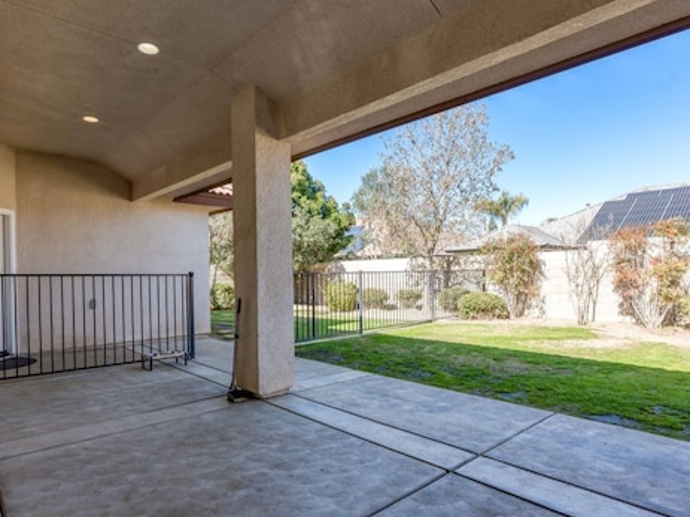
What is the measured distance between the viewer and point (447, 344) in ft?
24.3

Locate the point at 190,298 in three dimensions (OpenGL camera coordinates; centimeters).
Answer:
(-224, -58, -573)

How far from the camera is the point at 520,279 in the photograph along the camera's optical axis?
35.7 ft

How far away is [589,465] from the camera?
2.79 metres

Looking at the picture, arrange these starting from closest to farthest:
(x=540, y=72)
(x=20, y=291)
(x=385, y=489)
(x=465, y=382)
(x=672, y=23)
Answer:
1. (x=385, y=489)
2. (x=672, y=23)
3. (x=540, y=72)
4. (x=465, y=382)
5. (x=20, y=291)

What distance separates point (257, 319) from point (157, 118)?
308cm

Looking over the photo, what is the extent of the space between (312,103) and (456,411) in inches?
125

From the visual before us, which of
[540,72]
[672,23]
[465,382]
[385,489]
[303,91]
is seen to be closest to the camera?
[385,489]

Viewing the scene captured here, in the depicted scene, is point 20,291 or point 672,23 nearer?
point 672,23

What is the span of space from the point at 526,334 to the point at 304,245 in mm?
8137

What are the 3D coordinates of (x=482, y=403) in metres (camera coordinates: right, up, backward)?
(1.29, -1.39, -4.10)

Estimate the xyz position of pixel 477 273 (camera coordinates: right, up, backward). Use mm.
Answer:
(3544, -417, -11737)

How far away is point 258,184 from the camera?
13.3ft

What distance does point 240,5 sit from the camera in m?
3.10

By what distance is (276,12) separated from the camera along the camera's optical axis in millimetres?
3235

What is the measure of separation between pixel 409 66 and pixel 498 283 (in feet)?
28.6

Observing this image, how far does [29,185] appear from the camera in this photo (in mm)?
6081

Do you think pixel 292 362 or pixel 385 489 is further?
pixel 292 362

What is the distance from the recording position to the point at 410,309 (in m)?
12.0

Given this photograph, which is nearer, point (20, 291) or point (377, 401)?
point (377, 401)

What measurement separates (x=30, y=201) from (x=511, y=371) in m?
7.47

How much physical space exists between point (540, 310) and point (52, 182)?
10915 millimetres

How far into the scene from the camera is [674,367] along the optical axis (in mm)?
5648
